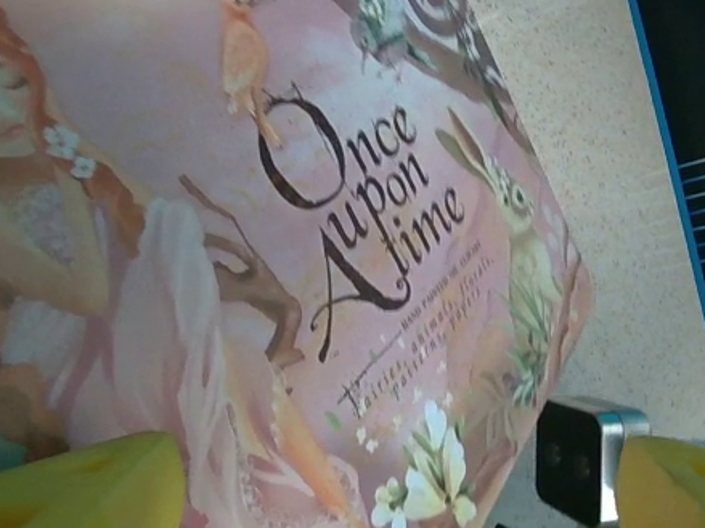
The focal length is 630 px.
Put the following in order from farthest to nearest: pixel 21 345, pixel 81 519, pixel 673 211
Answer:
pixel 673 211 → pixel 21 345 → pixel 81 519

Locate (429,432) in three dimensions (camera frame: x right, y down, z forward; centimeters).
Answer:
(2.0, 4.3, 16.1)

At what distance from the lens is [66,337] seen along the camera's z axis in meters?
0.10

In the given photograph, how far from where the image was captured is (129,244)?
4.51 inches

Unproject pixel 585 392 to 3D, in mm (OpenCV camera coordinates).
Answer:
(154, 85, 406)

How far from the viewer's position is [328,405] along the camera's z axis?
13.9cm

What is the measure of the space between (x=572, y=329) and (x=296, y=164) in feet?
0.44

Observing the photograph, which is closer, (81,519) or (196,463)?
(81,519)

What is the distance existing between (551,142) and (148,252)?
15.17 inches

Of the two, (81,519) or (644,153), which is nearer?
(81,519)

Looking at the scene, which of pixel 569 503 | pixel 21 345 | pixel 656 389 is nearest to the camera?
pixel 21 345

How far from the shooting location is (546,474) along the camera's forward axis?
9.57 inches

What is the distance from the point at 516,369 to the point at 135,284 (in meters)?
0.12

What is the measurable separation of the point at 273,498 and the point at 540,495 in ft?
0.52

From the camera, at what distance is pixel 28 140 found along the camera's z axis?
106 millimetres

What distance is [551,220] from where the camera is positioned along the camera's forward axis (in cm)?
22.9

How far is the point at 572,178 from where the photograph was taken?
0.46 meters

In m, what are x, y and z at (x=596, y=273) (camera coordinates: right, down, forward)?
(0.182, 0.007, 0.455)

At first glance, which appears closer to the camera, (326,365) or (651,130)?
(326,365)

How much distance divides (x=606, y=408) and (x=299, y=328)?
0.14 meters

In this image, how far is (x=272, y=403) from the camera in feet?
0.42

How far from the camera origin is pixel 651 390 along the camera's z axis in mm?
487
